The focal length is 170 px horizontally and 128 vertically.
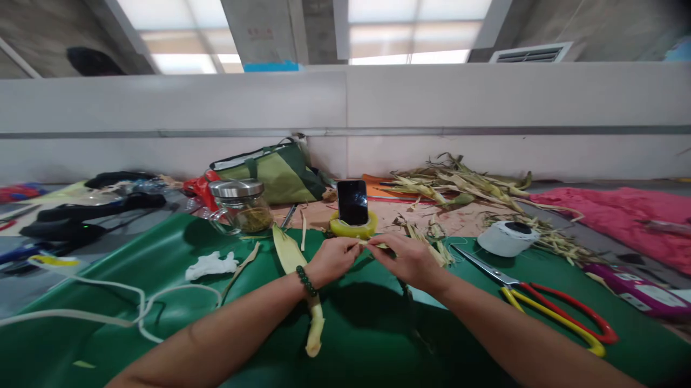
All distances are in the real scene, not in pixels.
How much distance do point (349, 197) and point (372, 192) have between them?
0.737 feet

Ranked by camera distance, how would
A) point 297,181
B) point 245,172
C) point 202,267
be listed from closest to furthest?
point 202,267 < point 245,172 < point 297,181

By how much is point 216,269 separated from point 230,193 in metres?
0.20

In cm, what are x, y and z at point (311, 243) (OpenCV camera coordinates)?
(-7.5, 15.0, 40.3)

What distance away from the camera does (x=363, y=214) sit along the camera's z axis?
1.408 feet

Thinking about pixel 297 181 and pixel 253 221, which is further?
pixel 297 181

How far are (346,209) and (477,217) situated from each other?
0.41m

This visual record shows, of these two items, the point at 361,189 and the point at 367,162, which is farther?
the point at 367,162

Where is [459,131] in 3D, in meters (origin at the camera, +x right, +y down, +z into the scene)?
(0.393, -0.288, 0.565)

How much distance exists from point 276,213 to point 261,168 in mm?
190

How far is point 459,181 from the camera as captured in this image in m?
0.60

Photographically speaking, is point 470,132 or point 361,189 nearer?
point 361,189

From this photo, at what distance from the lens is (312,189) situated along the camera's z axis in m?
0.57

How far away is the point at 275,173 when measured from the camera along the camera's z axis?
474 millimetres

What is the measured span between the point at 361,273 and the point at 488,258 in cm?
28.6

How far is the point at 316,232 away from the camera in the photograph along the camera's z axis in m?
0.44

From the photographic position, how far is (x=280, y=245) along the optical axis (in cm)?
37.7

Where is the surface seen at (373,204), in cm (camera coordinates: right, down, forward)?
(10.5, 3.6, 56.0)

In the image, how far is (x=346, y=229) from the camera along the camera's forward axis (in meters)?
0.42

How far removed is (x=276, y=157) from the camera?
462mm

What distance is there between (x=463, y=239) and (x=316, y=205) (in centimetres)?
42.5

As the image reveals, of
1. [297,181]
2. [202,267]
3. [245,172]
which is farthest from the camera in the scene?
[297,181]

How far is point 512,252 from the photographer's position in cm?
35.8
